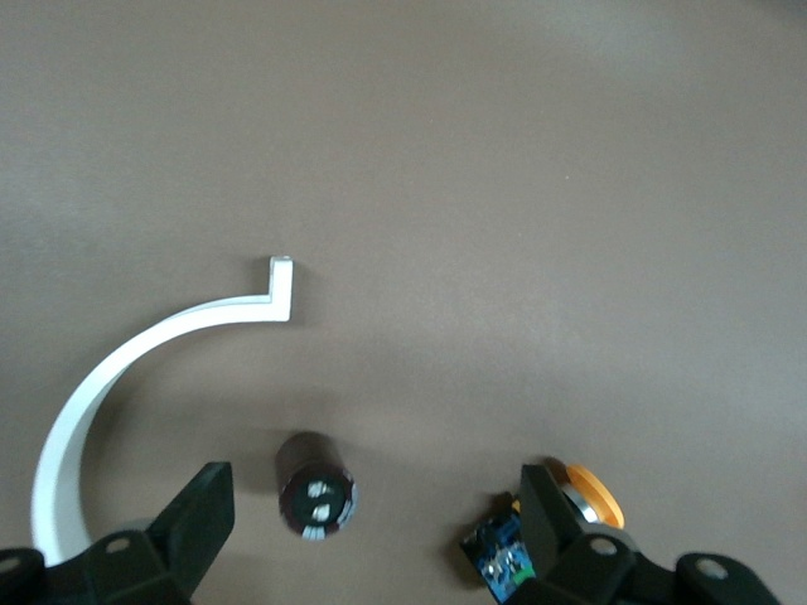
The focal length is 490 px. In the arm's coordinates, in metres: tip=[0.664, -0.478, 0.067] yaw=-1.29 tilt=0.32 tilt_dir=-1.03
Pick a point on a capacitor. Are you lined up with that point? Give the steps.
Capacitor: at (318, 490)
Where the gripper would land: (339, 437)
Offset right in the image ≈ -0.016 m
Offset up in the image ≈ -0.008 m
Image right, in the arm's axes = (cos(yaw), sin(yaw)) = (cos(-1.29), sin(-1.29)) = (0.277, -0.961)
Image up, in the arm's axes = (-sin(yaw), cos(yaw)) = (0.961, 0.277)
Move = offset right × image right + offset up × image up = -0.016 × (0.277, -0.961) + (-0.008) × (0.961, 0.277) = (-0.012, 0.013) m
New position = tip + move = (0.664, -0.478) + (-0.012, 0.013) = (0.652, -0.465) m
Distance to move = √((-0.012)² + 0.013²) = 0.018 m
Lined up (within 0.02 m)? 0.018 < 0.02, so yes
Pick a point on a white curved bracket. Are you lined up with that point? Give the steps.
White curved bracket: at (57, 517)
Where the gripper would land: (339, 437)
Offset right in the image ≈ -0.110 m
Offset up in the image ≈ -0.015 m
Image right, in the arm's axes = (cos(yaw), sin(yaw)) = (cos(-1.29), sin(-1.29)) = (0.277, -0.961)
Image up, in the arm's axes = (-sin(yaw), cos(yaw)) = (0.961, 0.277)
Move = offset right × image right + offset up × image up = -0.110 × (0.277, -0.961) + (-0.015) × (0.961, 0.277) = (-0.045, 0.102) m
New position = tip + move = (0.664, -0.478) + (-0.045, 0.102) = (0.619, -0.376) m
Distance to move = √((-0.045)² + 0.102²) = 0.111 m
Lined up (within 0.02 m)? 0.111 ≥ 0.02, so no
